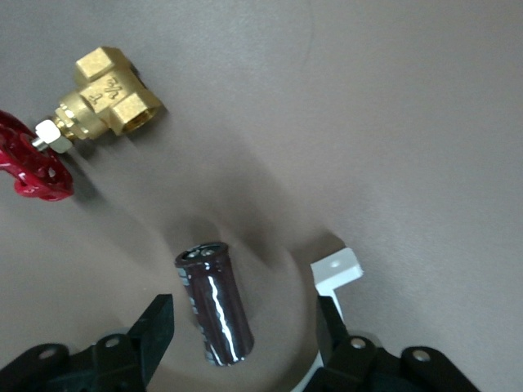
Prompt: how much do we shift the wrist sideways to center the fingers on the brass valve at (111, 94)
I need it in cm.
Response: 6 cm to the left, more or less.

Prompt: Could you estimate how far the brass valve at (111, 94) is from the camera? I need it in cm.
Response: That's 14 cm.

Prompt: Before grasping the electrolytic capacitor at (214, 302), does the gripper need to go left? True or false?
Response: True.

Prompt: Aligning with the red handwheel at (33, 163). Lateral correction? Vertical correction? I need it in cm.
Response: Shift it 9 cm to the left and 8 cm up.

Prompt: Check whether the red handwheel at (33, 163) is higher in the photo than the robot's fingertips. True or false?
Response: True.

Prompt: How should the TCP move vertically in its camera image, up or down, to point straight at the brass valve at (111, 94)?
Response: Camera frame says up.

